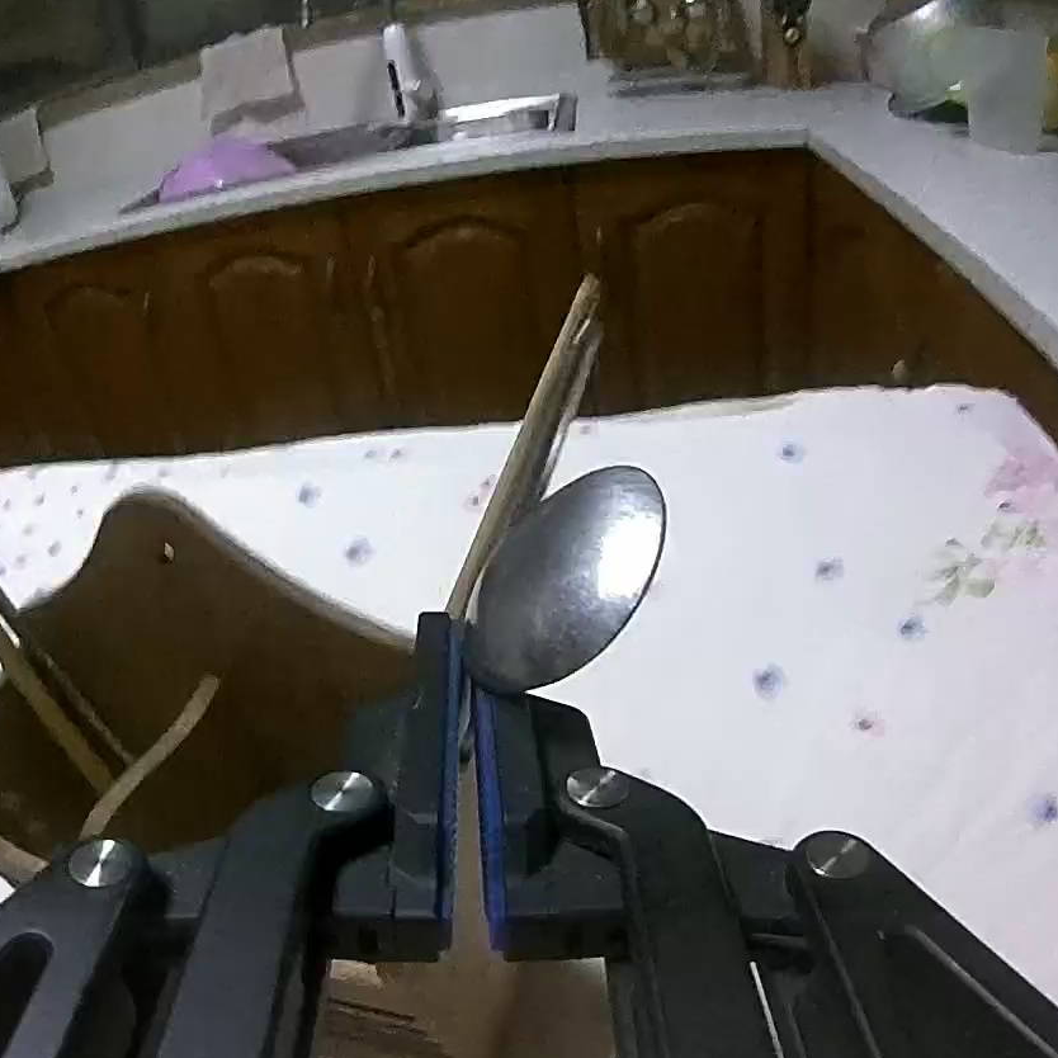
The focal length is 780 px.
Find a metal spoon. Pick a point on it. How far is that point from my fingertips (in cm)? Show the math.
Where the fingertips would meet: pixel (459, 649), depth ≈ 12.9 cm
Metal spoon: pixel (567, 572), depth ≈ 10.3 cm
Ahead = object depth - fingertip depth = 10.3 - 12.9 = -2.6 cm
Right of the fingertips ≈ 1.4 cm
Down from the fingertips ≈ -1.8 cm
Total distance = √(ahead² + right² + down²) = √((-2.6)² + 1.4² + (-1.8)²) = 3.5 cm
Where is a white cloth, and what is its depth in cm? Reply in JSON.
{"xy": [898, 629], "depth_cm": 30.3}
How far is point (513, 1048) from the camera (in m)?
0.194
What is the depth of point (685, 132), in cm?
103.8
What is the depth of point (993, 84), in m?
0.755
